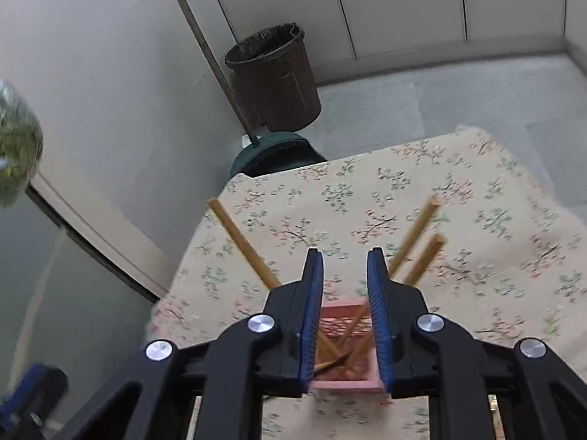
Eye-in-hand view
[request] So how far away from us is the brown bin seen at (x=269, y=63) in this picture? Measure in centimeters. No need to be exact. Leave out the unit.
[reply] 88
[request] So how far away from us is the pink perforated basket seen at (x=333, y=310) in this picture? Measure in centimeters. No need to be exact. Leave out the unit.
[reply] 27
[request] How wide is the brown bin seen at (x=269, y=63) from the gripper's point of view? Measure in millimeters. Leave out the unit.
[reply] 210
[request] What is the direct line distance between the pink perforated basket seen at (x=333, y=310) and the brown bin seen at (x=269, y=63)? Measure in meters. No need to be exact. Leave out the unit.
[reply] 0.77
